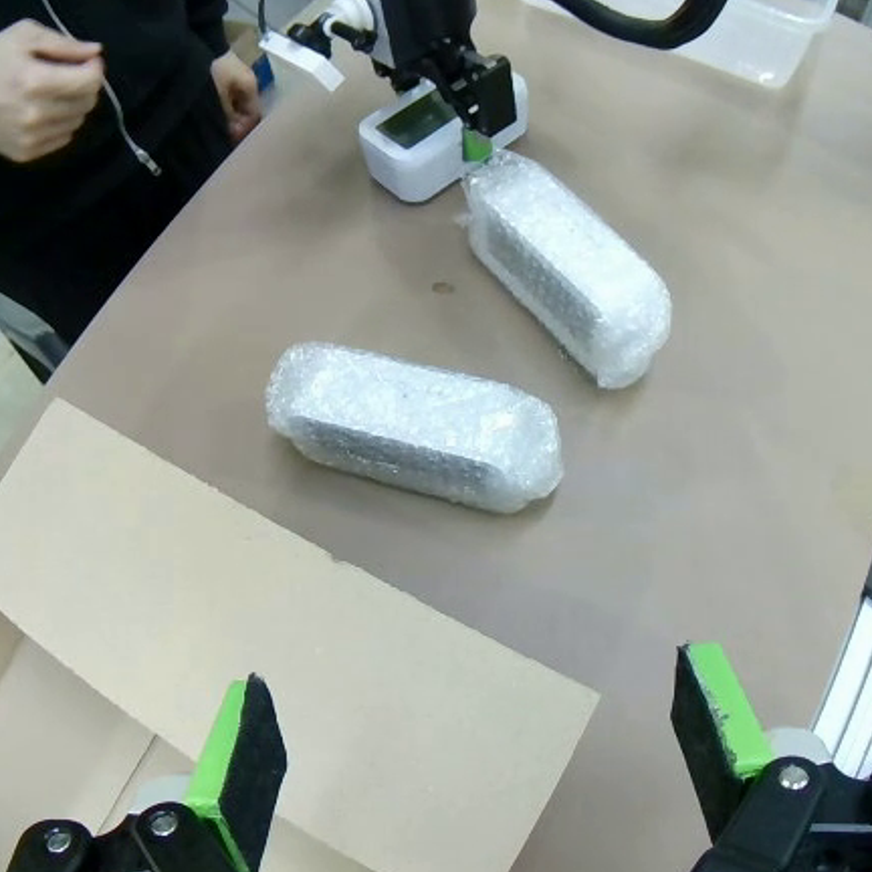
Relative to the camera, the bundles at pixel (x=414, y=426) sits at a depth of 0.40 m.
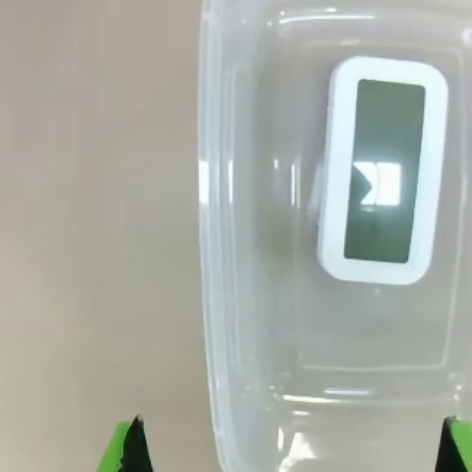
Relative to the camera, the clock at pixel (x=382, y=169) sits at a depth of 0.30 m.
